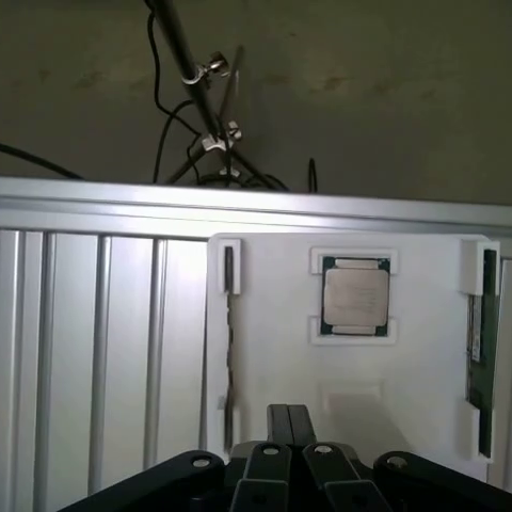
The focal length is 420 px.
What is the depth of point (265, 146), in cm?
116.3
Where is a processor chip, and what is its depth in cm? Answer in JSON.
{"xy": [354, 282], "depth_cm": 27.7}
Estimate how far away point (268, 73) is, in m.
1.170
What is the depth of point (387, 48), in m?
1.175
